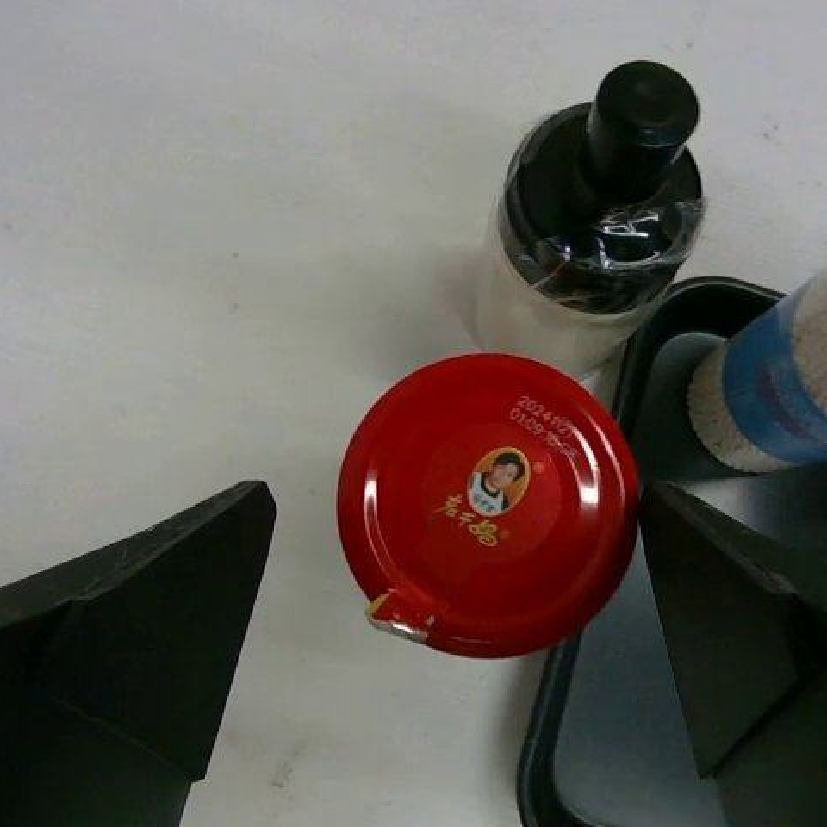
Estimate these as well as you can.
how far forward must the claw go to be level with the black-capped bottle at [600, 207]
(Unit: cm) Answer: 7.4
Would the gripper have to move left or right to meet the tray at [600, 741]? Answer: right
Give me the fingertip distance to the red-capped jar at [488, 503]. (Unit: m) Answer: 0.016
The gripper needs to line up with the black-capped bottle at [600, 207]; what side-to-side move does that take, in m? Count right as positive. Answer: 0.038
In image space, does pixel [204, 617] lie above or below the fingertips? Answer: below
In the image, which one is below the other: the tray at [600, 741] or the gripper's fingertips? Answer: the tray at [600, 741]
